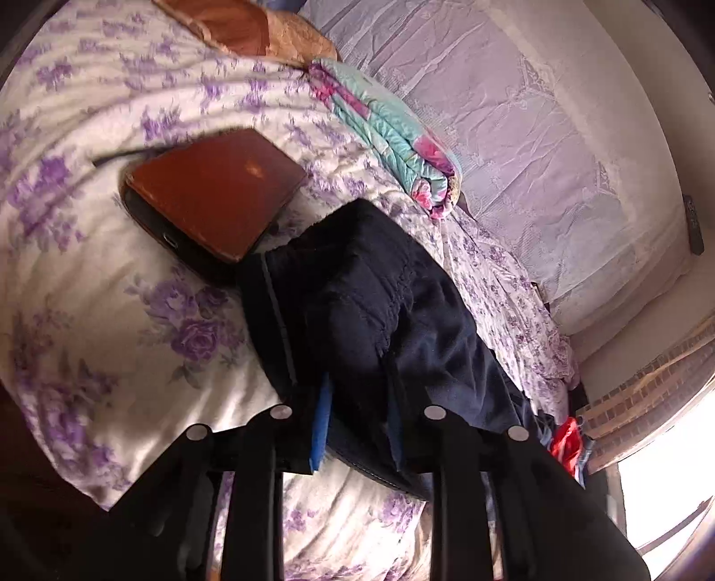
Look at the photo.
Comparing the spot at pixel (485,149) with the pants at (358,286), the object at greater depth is the spot at pixel (485,149).
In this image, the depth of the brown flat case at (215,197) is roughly 120 mm.
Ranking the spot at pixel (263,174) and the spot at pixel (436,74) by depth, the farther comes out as the spot at pixel (436,74).
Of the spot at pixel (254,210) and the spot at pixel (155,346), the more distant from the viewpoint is the spot at pixel (254,210).
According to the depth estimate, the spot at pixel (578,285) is 809 mm from the camera.
